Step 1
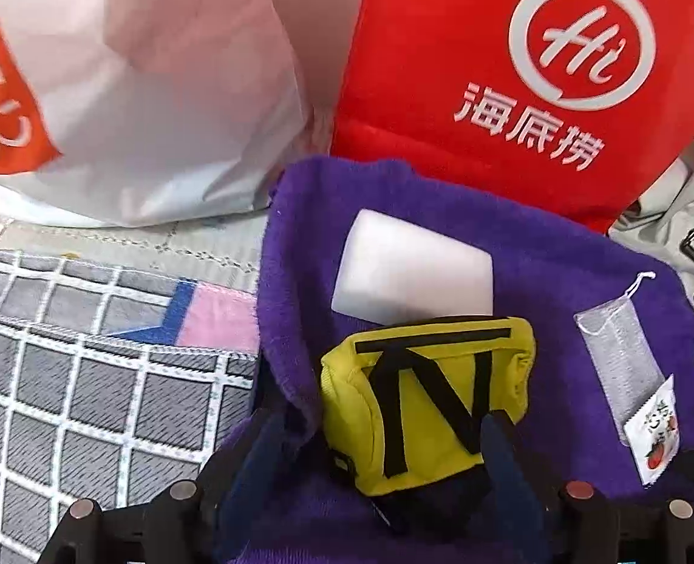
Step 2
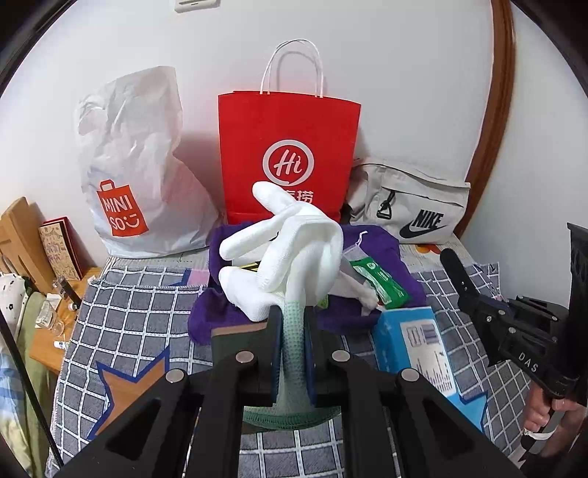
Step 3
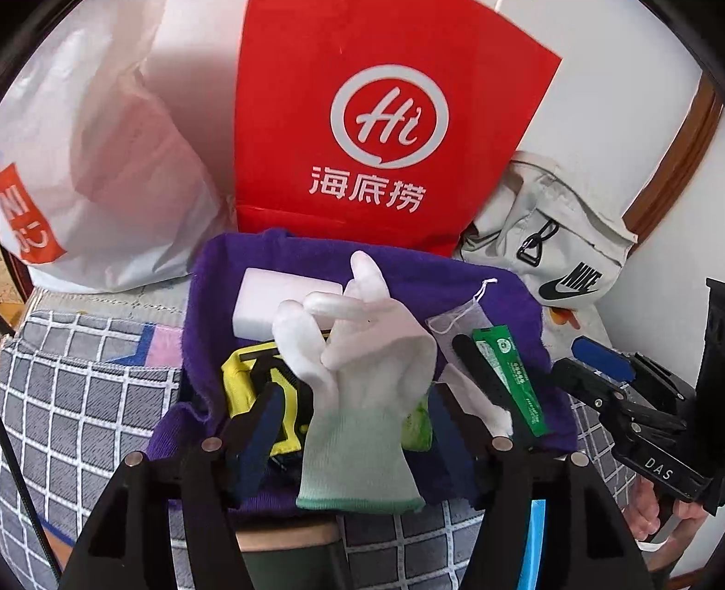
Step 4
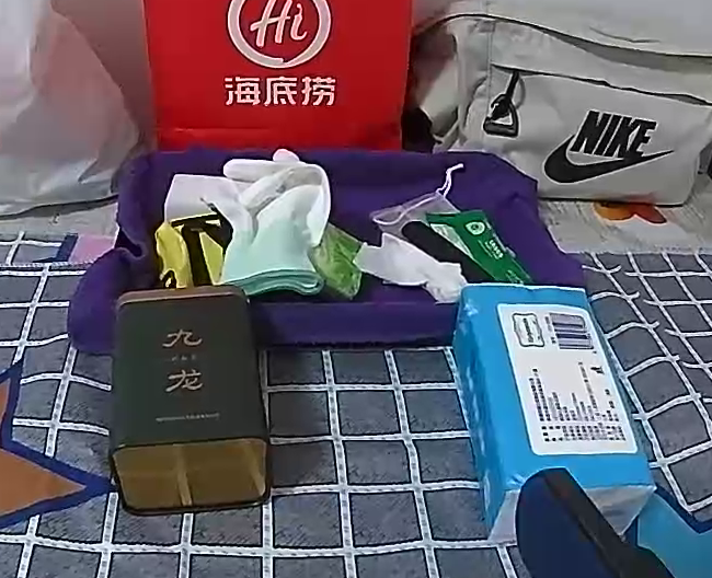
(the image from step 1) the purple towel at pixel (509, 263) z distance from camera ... 9.5 in.
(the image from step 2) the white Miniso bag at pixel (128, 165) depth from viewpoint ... 9.1 in.
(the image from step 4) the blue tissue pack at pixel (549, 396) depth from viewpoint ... 14.3 in.
